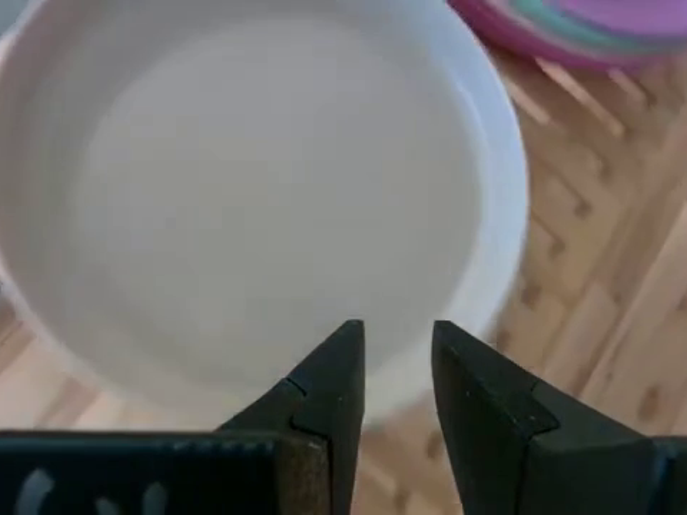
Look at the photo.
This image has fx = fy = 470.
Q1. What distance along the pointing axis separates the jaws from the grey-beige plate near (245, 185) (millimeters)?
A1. About 73 mm

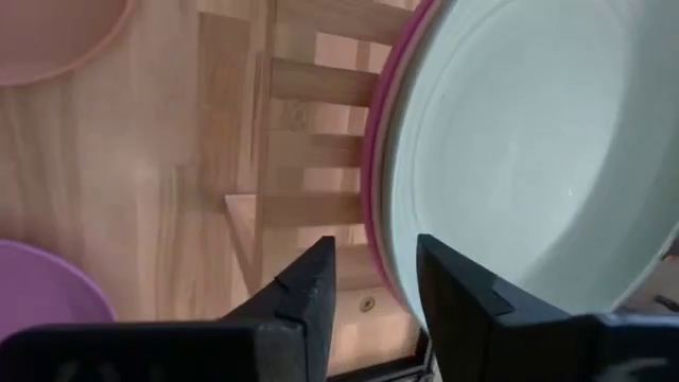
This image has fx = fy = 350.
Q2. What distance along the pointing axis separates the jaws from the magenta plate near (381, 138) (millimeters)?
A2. About 20 mm

